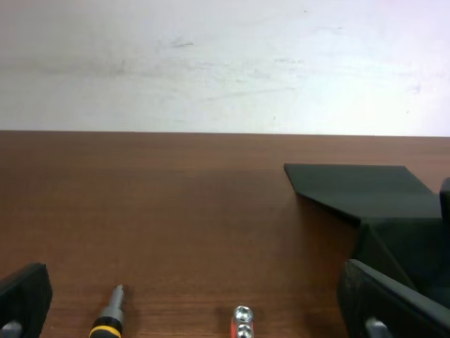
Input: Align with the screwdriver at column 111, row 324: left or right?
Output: left
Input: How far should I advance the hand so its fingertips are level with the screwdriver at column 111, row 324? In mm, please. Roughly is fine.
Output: 91 mm
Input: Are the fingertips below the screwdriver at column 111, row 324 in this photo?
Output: no
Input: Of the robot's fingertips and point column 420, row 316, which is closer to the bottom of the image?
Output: point column 420, row 316
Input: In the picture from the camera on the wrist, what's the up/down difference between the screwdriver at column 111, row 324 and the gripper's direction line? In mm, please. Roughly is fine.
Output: down 143 mm
